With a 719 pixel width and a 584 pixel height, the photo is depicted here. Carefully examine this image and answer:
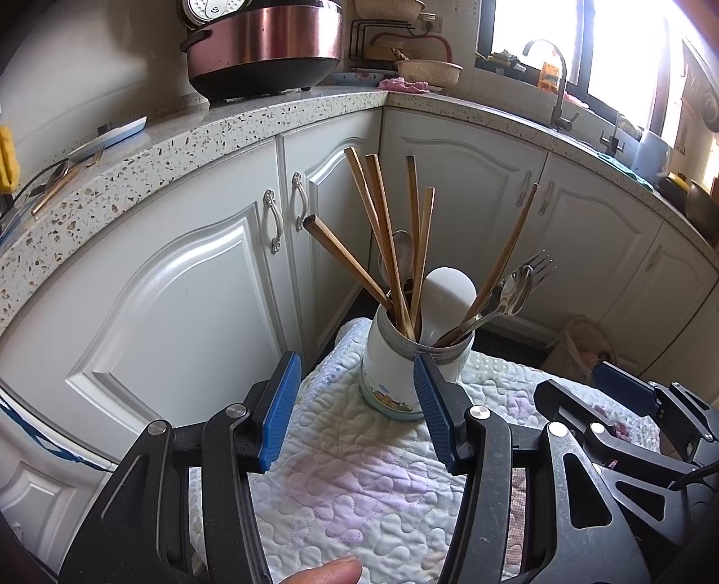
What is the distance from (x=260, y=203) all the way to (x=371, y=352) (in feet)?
0.854

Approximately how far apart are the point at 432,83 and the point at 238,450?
1078 millimetres

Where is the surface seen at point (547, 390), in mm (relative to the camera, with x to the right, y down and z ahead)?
(99, 50, 112)

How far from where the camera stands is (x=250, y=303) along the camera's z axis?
0.419 metres

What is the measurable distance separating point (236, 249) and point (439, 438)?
34.5cm

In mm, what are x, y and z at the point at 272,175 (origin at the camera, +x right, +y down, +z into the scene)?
(-119, -169, 357)

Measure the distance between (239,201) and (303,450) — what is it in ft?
0.995

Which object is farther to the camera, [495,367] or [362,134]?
[362,134]

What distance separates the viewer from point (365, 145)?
62.5cm

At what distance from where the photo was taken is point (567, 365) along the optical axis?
64.9cm

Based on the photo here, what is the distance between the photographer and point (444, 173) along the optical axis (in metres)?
0.690

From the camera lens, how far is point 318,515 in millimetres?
198

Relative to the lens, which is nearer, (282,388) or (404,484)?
(282,388)

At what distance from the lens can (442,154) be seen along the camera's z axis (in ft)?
2.159

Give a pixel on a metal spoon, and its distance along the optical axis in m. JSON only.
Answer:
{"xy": [512, 288], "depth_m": 0.177}

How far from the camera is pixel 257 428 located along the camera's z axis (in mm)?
76

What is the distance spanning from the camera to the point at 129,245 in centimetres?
19.0

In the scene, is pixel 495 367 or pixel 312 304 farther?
pixel 312 304
